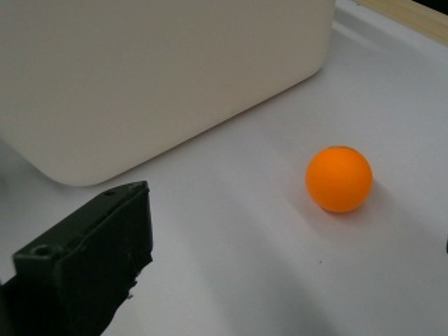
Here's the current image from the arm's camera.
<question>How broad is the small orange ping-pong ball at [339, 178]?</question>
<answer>3.8cm, roughly.</answer>
